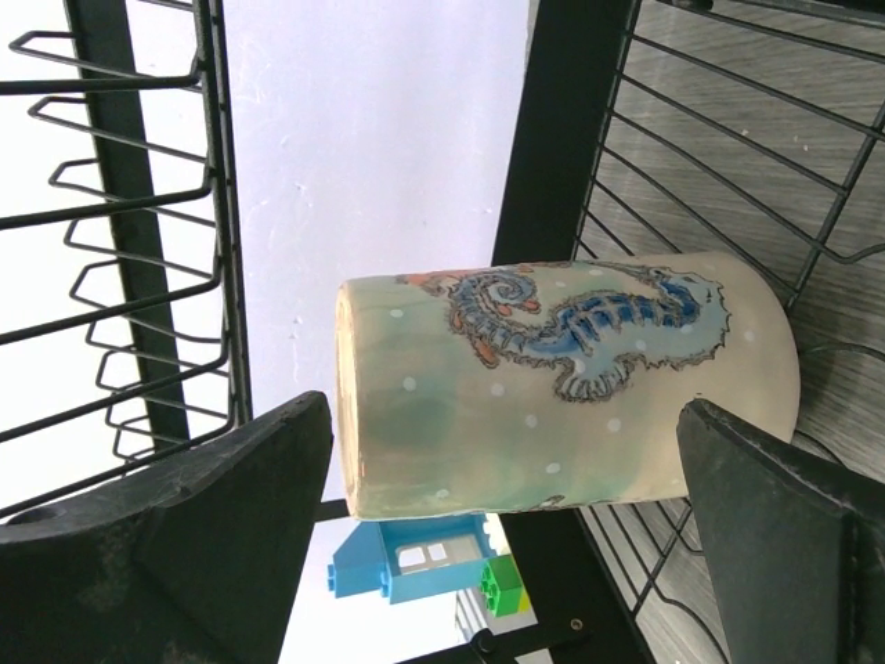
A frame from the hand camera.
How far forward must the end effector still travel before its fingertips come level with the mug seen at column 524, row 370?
1.8 centimetres

